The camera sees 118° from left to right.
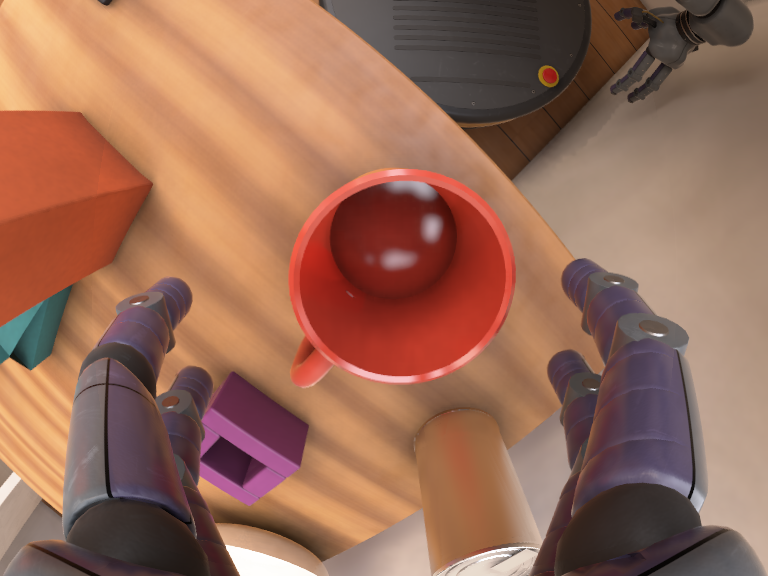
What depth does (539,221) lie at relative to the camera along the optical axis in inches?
8.33

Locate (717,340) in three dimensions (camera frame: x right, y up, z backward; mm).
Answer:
(301, -47, -238)

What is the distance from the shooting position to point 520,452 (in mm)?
356

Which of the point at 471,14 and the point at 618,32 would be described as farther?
the point at 618,32

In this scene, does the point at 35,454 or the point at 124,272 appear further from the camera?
the point at 35,454

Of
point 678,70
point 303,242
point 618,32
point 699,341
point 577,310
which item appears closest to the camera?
point 303,242

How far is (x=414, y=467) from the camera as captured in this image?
0.278 metres

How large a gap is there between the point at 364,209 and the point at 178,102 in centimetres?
13.3

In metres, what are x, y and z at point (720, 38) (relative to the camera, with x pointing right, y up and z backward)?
(0.479, 0.355, -0.285)

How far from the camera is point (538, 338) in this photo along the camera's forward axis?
23.9cm

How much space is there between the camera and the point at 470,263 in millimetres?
180

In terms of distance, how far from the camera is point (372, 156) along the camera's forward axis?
0.647 feet

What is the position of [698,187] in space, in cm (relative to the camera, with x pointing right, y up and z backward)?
(41.7, 13.3, -35.7)

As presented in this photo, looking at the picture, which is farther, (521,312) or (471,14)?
(471,14)

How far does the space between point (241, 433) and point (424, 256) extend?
0.155 m

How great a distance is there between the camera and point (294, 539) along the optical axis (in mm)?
317

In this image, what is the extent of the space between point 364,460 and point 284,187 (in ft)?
0.693

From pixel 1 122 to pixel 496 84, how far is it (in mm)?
745

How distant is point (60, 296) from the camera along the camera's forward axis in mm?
204

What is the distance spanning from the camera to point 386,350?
0.165 m

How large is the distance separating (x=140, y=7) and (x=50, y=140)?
0.106 metres

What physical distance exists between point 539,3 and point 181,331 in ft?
2.775

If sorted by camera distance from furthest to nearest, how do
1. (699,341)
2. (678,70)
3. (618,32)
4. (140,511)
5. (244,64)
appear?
1. (618,32)
2. (678,70)
3. (699,341)
4. (244,64)
5. (140,511)
